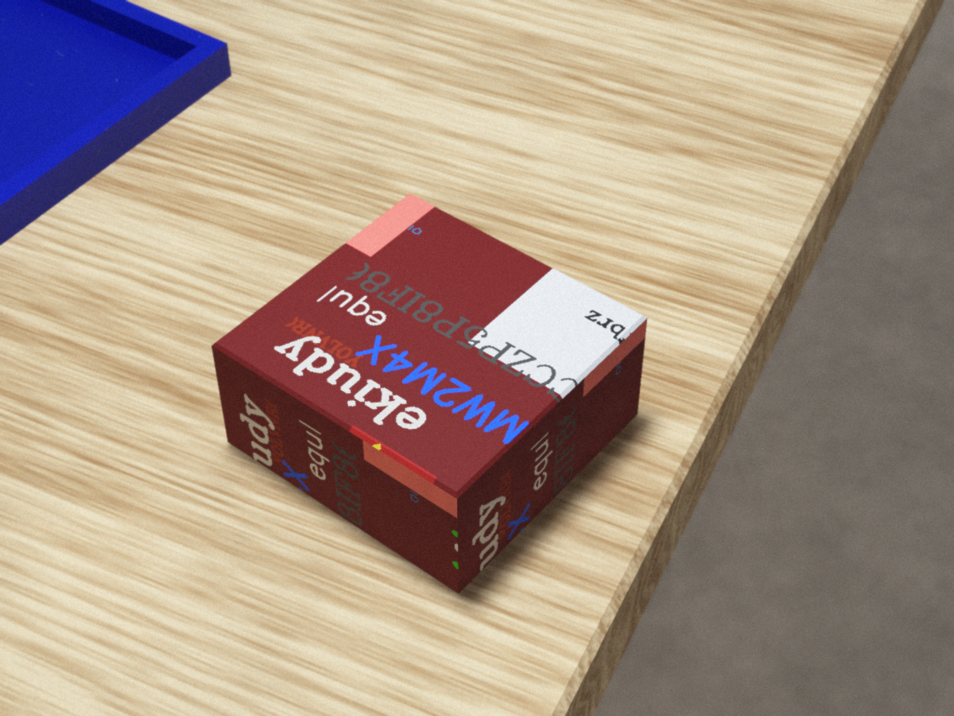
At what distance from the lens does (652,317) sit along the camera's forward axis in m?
0.40

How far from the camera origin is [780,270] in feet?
1.34

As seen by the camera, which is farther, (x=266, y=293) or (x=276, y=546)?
(x=266, y=293)

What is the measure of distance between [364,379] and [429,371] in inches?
0.55

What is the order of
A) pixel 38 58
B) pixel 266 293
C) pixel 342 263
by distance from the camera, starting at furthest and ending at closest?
pixel 38 58, pixel 266 293, pixel 342 263

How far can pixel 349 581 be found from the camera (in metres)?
0.34

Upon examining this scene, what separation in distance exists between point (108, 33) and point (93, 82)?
25 millimetres

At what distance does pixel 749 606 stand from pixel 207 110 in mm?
904

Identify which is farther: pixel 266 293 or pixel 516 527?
pixel 266 293

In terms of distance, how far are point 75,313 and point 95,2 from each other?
0.12 metres

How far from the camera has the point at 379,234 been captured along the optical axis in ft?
1.21

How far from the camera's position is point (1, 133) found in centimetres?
44.5

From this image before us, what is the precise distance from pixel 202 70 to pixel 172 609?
0.18 m

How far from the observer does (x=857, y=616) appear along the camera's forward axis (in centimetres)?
126.2

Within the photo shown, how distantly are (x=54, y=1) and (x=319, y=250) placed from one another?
0.463 feet

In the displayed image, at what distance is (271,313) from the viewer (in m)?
0.35

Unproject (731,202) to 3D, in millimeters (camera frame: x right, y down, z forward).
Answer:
(68, -42, 428)

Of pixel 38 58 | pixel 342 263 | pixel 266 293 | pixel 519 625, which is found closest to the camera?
pixel 519 625

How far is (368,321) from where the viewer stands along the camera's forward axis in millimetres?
348

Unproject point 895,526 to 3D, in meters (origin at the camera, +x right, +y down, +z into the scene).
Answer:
(0.348, 0.140, 1.326)

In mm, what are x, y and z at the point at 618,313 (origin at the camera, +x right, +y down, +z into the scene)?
(31, -10, 350)

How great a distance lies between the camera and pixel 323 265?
1.185 ft
